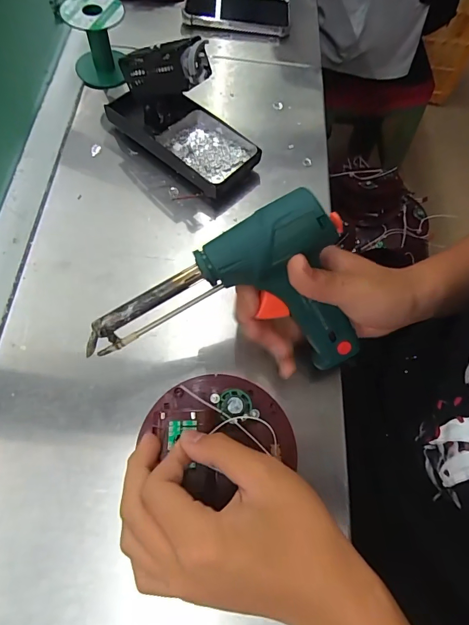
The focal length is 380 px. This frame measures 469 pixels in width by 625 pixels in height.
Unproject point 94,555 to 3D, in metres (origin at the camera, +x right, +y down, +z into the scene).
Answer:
(-0.098, 0.170, 0.266)

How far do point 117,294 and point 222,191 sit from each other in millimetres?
152

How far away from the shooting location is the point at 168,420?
0.942 ft

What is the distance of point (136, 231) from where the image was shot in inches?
15.19

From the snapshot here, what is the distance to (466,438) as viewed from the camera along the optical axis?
0.835ft

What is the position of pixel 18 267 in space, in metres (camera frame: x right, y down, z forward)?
(-0.203, -0.042, 0.359)

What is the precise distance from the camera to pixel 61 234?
0.376 m

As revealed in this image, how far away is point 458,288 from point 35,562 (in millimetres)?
377

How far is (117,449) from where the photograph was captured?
11.80 inches

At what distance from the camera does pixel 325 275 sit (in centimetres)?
25.1

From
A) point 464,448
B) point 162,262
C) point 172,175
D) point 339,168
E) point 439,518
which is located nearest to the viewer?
point 464,448

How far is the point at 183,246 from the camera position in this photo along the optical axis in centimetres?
37.8

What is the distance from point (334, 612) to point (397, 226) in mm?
751

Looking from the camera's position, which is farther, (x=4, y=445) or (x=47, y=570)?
(x=4, y=445)

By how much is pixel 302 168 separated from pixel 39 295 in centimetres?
30.8

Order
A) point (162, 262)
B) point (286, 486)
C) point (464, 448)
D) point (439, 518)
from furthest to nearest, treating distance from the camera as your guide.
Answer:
point (162, 262) > point (439, 518) > point (464, 448) > point (286, 486)

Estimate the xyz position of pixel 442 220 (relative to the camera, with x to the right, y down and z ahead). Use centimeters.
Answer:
(134.6, -59.6, 250.9)

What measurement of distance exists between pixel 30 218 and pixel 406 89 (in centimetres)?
94.9

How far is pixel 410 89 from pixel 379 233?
426 mm

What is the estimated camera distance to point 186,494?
0.220m

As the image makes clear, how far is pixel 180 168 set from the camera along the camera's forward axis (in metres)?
0.399

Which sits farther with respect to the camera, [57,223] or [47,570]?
[57,223]

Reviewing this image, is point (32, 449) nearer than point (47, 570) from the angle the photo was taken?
No
